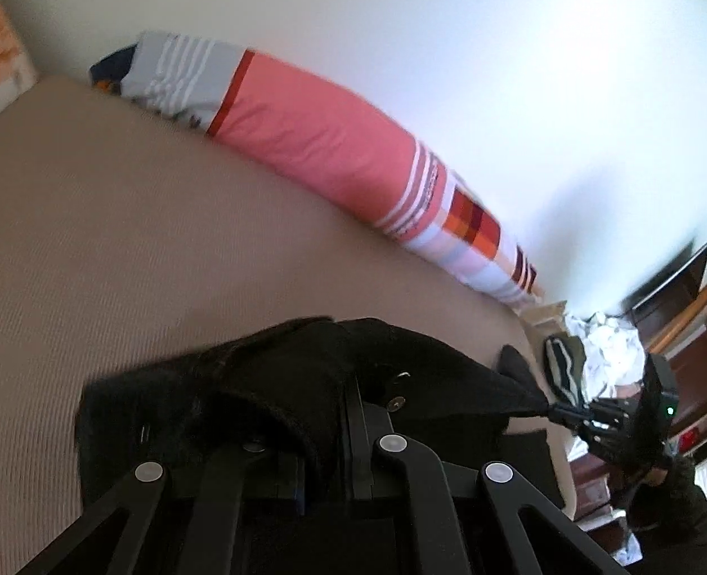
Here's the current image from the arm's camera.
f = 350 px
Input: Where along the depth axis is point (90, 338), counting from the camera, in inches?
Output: 7.3 in.
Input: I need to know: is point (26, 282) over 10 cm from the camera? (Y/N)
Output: Y.
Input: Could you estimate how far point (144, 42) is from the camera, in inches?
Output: 12.1 in.
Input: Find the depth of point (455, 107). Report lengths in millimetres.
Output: 506 mm.
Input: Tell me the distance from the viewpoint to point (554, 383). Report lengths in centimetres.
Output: 98.2 cm.
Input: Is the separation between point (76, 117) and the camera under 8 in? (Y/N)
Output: N.
